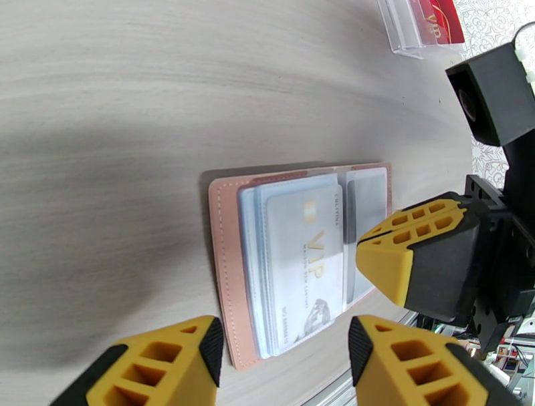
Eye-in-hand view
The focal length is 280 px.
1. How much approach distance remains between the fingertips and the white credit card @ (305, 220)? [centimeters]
approximately 6.4 centimeters
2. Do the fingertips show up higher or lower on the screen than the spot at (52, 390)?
higher
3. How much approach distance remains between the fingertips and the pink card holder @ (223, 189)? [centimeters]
approximately 5.0 centimeters
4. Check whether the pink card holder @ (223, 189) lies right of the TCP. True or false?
false
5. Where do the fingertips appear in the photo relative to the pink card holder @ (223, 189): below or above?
below
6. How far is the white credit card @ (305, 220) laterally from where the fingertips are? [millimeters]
right 13 millimeters
